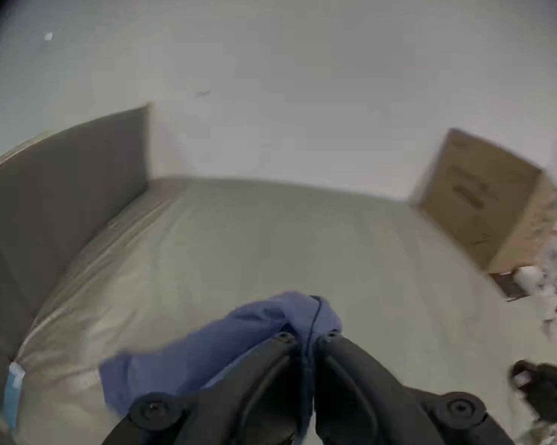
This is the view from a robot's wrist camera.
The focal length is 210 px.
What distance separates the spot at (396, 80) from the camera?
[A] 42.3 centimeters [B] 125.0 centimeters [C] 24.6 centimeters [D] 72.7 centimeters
[D] 72.7 centimeters
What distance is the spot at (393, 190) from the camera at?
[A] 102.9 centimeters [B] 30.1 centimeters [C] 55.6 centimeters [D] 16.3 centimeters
[A] 102.9 centimeters
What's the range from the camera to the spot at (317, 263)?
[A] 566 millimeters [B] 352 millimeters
[A] 566 millimeters
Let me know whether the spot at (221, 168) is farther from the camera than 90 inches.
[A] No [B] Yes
[A] No
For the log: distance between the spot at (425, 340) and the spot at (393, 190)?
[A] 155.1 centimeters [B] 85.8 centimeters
[B] 85.8 centimeters
